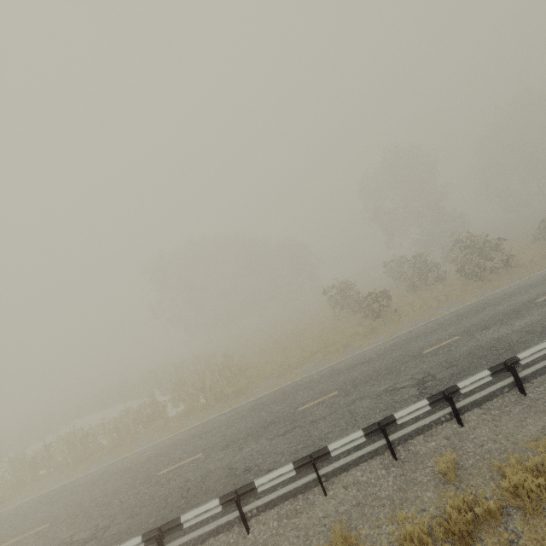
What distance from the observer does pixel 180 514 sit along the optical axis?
7.89 metres

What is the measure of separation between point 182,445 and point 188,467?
7.22ft

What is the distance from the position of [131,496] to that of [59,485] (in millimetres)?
7077

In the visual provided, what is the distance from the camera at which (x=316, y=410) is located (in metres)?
10.5

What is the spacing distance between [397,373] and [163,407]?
15.0 meters

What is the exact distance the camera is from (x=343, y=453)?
7.78 m

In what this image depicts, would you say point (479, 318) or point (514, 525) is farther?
point (479, 318)

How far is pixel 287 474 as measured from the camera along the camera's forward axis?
7.07 meters

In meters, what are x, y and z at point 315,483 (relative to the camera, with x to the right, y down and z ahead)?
(1.12, 5.56, 7.22)

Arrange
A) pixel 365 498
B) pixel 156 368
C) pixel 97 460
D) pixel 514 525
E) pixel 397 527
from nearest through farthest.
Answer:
pixel 514 525, pixel 397 527, pixel 365 498, pixel 97 460, pixel 156 368

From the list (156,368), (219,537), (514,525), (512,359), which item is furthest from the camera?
(156,368)

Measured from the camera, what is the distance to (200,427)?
43.6ft

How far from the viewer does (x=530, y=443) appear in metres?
6.02

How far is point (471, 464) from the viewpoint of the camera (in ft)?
20.1

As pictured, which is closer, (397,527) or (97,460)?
(397,527)

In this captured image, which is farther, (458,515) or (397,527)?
(397,527)
